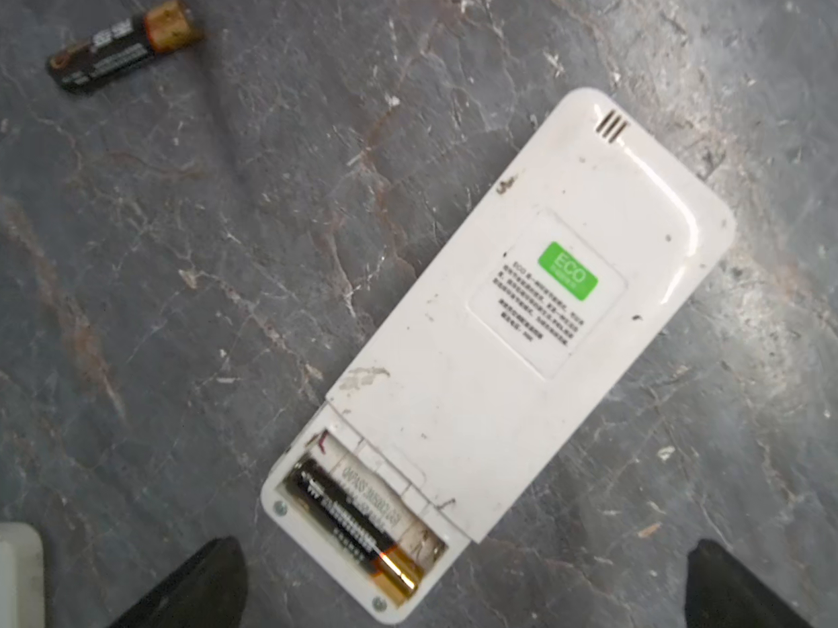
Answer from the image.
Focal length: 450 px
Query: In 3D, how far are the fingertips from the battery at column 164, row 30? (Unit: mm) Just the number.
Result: 154
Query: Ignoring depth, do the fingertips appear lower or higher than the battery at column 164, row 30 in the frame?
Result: lower
